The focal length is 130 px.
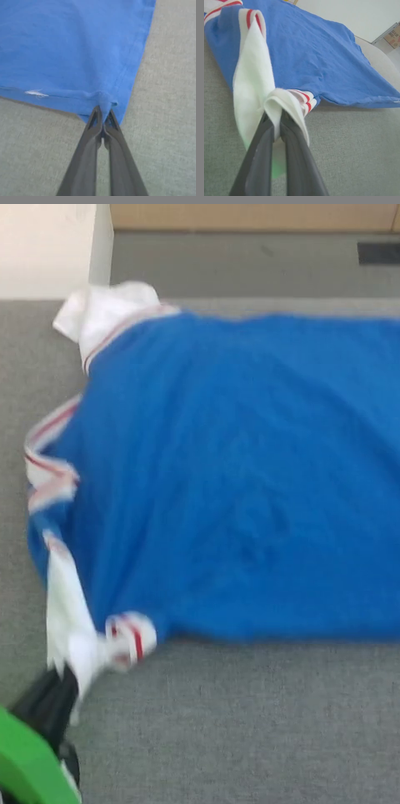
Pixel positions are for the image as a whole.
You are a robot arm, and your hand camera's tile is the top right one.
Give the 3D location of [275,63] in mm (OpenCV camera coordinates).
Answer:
(-39, -52, 193)

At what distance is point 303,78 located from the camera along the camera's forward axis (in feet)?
0.71

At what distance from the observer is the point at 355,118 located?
0.27m

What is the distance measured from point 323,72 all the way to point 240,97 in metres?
0.19

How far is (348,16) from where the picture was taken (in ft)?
4.07

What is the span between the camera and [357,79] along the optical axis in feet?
1.08

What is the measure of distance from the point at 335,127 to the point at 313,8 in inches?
44.69

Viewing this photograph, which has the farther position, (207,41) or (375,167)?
(375,167)

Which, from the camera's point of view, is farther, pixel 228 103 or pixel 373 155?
pixel 373 155

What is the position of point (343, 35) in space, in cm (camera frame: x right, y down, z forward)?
(11.9, -18.3, 40.8)

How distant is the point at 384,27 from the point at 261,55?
1804mm

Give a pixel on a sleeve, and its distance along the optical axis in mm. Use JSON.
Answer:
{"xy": [254, 68], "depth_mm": 98}

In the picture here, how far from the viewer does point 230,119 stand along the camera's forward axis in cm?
12.8

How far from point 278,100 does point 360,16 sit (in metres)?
1.51

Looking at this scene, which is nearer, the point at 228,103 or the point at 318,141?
the point at 228,103

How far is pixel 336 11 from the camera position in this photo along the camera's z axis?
1158 millimetres

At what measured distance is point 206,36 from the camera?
0.454 ft

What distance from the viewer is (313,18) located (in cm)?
35.0
